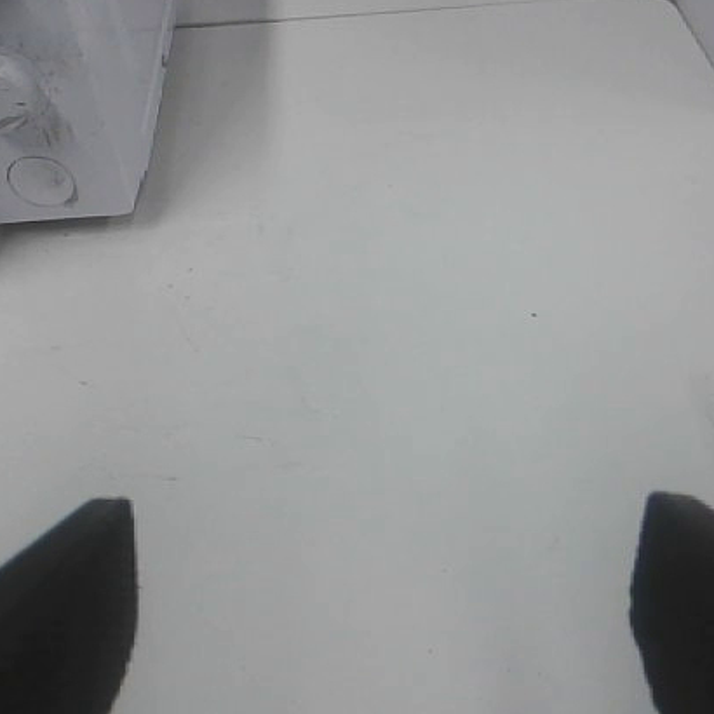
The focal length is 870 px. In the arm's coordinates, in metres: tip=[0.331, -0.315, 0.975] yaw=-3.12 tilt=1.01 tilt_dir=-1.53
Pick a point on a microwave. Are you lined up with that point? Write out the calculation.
Microwave: at (39, 70)
Spot straight below the gripper: below the image
Gap right in the image ≈ -0.174 m
Gap up in the image ≈ 0.333 m
Image right, in the arm's axes = (cos(yaw), sin(yaw)) = (cos(-3.12), sin(-3.12)) = (-1.000, -0.022)
Image up, in the arm's axes = (-sin(yaw), cos(yaw)) = (0.022, -1.000)
Move = gap right · image right + gap up · image up = -0.174 · (-1.000, -0.022) + 0.333 · (0.022, -1.000) = (0.181, -0.329) m
Target = tip + move = (0.331, -0.315) + (0.181, -0.329) = (0.512, -0.644) m
Length of the move = √(0.181² + (-0.329)²) = 0.376 m
Lined up (within 0.02 m)? 0.376 ≥ 0.02, so no
